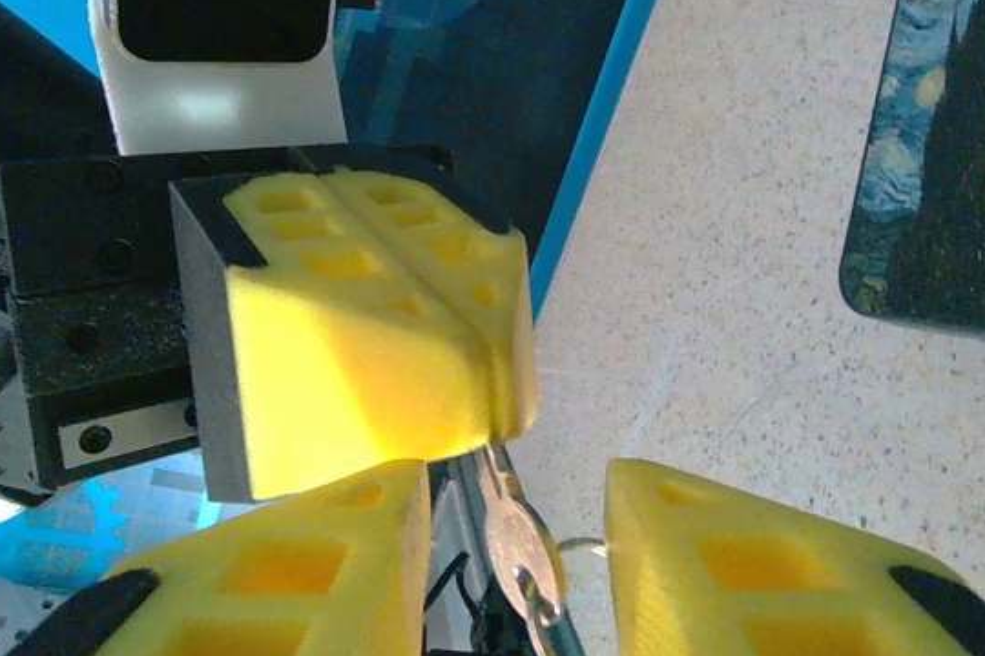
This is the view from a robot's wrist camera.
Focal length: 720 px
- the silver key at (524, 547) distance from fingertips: 0.007m
